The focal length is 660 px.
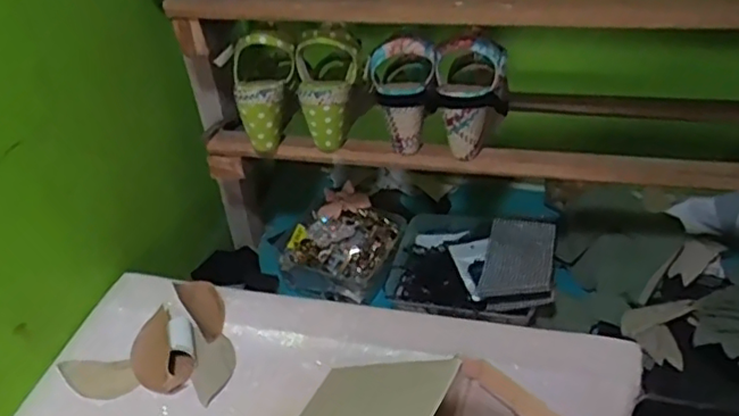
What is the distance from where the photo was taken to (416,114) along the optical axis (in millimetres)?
799

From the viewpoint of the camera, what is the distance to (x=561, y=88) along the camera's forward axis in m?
1.175

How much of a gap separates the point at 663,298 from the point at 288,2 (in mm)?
636

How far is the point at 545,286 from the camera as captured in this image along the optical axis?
810 millimetres

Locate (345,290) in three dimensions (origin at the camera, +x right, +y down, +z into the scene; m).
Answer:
(-0.035, 0.118, 0.944)

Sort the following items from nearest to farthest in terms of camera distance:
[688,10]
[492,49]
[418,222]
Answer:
[688,10] → [492,49] → [418,222]

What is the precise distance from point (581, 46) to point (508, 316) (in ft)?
1.378

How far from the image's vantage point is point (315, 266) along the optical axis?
0.955 m

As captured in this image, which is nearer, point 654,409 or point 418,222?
point 654,409

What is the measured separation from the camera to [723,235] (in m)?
1.051

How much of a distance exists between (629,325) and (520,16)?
1.412 feet

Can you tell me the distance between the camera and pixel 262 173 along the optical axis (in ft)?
3.729

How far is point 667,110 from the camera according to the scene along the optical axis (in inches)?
35.49

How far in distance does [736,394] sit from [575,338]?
246 millimetres

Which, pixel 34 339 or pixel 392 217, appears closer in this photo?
pixel 34 339

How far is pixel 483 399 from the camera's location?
57.4 centimetres

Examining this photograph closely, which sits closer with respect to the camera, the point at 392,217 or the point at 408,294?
the point at 408,294

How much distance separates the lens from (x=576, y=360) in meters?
0.694

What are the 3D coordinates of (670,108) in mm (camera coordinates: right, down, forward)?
(408, -135, 894)

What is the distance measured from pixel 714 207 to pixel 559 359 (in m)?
0.501

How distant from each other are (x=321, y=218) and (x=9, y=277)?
0.462 m

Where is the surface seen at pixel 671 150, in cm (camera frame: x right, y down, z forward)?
(46.3, -8.8, 101.0)

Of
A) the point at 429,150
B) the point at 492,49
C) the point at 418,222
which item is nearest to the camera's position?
the point at 492,49
